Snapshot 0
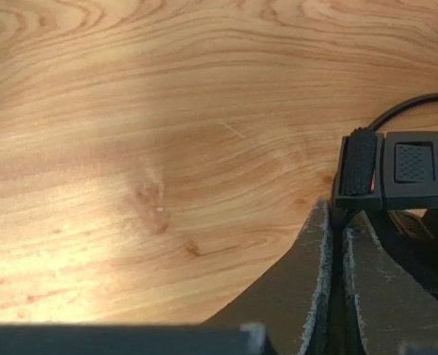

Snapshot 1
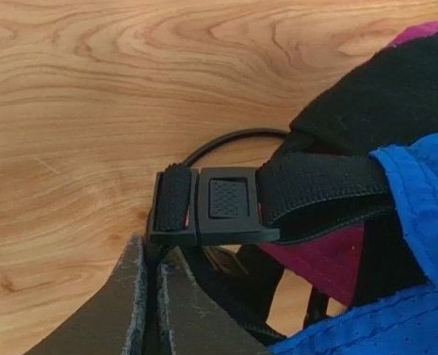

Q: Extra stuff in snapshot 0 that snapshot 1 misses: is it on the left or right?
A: left
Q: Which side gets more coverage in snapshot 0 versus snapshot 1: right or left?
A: left
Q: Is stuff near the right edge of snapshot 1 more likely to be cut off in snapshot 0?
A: yes
